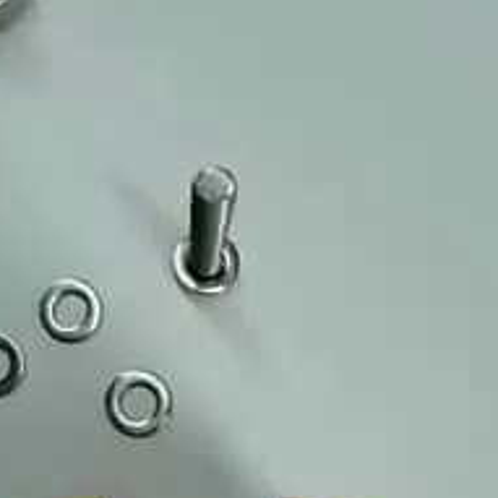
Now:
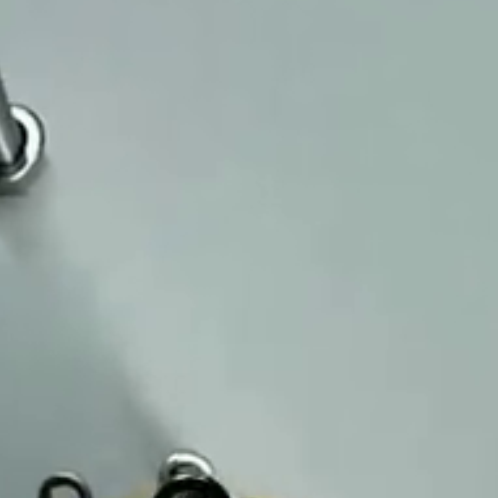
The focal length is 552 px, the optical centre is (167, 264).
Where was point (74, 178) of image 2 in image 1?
[59, 12]
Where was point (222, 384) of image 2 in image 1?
[234, 169]
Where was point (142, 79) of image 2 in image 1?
out of view
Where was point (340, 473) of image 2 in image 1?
[381, 256]
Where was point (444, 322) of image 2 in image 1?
[460, 104]
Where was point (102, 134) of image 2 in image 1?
out of view
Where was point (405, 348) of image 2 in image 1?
[425, 127]
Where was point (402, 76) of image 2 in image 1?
out of view
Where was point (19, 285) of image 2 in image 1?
[9, 105]
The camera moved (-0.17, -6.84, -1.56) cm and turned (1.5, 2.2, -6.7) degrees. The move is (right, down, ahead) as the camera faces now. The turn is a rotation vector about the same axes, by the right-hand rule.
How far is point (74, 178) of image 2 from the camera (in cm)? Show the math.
Same point in image 1: (59, 12)
Lens distortion: too large to triangulate
Estimated depth ≈ 22.1 cm
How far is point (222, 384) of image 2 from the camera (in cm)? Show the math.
Same point in image 1: (234, 169)
Lens distortion: small
With the camera's turn undone = (234, 169) rotated by (-1.5, -2.2, 6.7) degrees = (222, 191)
Disparity in y = 191 - 384 = -193 px
Pixels from centre = 191 - 264 = -73 px
Depth = (focal length * move down - pixels from centre * move ahead) / disparity = (552 * (-6.84) - (-73) * (-1.56)) / (-193) = (-3775.68 - 113.88) / (-193) = -3889.56 / (-193) = 20.2 cm
